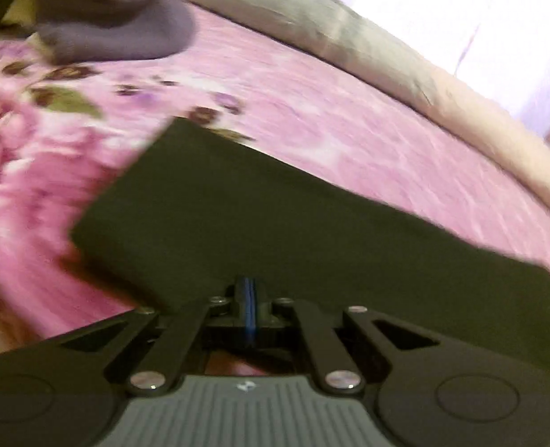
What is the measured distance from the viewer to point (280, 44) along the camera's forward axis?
63.8 cm

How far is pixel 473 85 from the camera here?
1499 millimetres

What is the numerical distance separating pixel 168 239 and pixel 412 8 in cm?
177.1

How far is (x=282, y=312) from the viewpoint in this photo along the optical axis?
0.352ft

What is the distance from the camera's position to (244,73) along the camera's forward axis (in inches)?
16.64

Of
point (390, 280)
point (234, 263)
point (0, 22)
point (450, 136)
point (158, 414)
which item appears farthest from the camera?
point (450, 136)

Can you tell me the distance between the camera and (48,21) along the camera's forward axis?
0.922 ft

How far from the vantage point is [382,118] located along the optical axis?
1.730 feet

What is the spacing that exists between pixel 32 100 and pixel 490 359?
311mm

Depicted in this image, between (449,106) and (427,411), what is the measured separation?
0.773 m

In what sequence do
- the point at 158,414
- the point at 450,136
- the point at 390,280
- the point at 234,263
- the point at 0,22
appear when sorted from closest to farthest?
the point at 158,414, the point at 234,263, the point at 390,280, the point at 0,22, the point at 450,136

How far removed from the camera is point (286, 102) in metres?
0.398

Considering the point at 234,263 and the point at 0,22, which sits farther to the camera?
the point at 0,22

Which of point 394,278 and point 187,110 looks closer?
point 394,278

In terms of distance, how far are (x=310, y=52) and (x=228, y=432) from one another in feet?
2.412

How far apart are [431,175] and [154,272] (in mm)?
417

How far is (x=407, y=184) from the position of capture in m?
0.376

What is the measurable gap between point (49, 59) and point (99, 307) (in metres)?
0.290

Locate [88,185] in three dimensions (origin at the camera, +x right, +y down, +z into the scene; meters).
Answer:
(-0.109, -0.022, 0.177)

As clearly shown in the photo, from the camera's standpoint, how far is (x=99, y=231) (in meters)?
0.137

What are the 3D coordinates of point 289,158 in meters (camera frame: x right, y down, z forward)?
(0.013, -0.058, 0.300)

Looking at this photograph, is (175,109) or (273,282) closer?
(273,282)

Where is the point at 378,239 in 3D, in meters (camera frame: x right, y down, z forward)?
(0.074, 0.012, 0.233)
